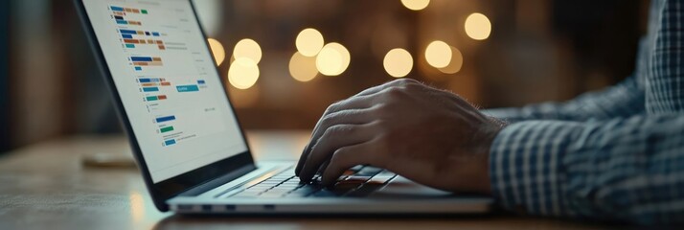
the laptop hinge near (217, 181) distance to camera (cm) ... 118.8
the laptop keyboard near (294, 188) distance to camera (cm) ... 112.1
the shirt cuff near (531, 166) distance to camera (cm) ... 101.8
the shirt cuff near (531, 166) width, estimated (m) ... 0.070
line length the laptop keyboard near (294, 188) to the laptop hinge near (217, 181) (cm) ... 9.7
